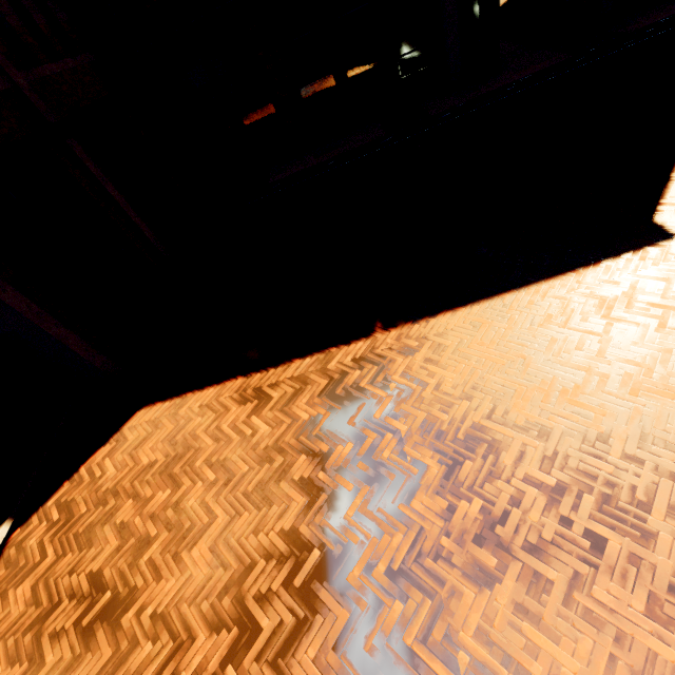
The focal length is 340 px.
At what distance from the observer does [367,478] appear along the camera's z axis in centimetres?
360

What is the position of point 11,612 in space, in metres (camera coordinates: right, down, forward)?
(-3.87, 3.25, 4.00)

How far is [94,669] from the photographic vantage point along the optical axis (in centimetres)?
329

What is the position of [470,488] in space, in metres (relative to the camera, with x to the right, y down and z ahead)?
(1.27, 1.44, 3.20)

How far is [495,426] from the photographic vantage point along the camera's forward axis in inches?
138

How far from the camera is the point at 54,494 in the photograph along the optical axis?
5020 millimetres

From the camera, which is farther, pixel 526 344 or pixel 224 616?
pixel 526 344

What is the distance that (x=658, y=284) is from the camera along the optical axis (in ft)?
12.9

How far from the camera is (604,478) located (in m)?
2.91

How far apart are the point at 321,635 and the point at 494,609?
1.44 m

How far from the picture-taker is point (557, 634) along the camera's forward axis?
242cm

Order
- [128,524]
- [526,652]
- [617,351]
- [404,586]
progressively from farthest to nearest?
[128,524]
[617,351]
[404,586]
[526,652]

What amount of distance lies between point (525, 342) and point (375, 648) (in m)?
3.37

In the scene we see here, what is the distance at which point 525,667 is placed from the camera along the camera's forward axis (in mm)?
2363

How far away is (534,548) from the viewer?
9.07 feet

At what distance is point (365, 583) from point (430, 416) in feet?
5.69

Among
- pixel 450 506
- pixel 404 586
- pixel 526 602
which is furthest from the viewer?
pixel 450 506

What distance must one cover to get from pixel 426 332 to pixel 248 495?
9.94 ft

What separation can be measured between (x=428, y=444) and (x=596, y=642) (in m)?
1.80

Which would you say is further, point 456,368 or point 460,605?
point 456,368

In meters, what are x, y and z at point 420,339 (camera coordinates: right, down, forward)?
(1.12, 0.02, 4.58)

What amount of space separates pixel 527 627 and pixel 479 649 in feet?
1.29

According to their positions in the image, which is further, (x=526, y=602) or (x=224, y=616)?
(x=224, y=616)
